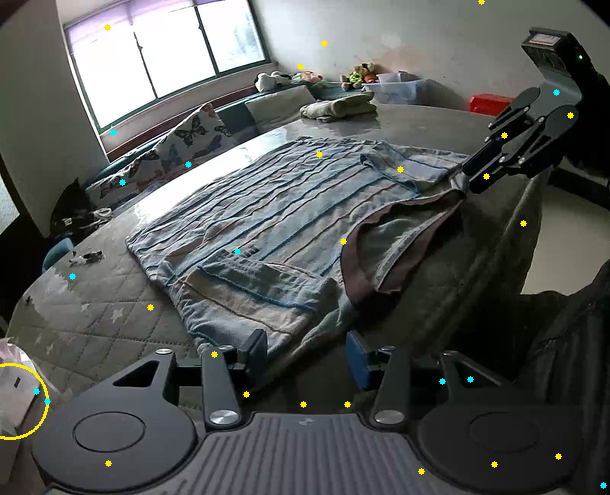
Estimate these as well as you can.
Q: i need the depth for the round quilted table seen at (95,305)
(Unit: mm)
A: Seen from the camera, the round quilted table seen at (95,305) lies at a depth of 306 mm.
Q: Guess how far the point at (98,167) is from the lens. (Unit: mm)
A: In this image, the depth of the point at (98,167) is roughly 1592 mm.
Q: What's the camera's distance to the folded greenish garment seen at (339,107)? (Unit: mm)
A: The folded greenish garment seen at (339,107) appears at a camera distance of 661 mm.
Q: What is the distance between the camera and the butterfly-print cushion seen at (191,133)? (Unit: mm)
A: The distance from the camera to the butterfly-print cushion seen at (191,133) comes out to 1757 mm.
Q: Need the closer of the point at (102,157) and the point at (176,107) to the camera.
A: Comparing how far the point at (102,157) and the point at (176,107) are from the camera, the nearer is the point at (102,157).
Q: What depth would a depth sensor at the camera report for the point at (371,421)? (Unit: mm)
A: The camera sees the point at (371,421) at a depth of 61 mm.
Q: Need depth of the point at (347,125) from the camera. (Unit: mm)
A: The image puts the point at (347,125) at a depth of 622 mm.
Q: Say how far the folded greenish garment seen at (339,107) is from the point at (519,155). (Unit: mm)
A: The segment joining the folded greenish garment seen at (339,107) and the point at (519,155) has a length of 580 mm.
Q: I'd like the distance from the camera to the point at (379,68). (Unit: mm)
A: Looking through the camera, the point at (379,68) is about 1836 mm away.
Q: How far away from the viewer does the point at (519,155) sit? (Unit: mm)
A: The depth of the point at (519,155) is 192 mm.
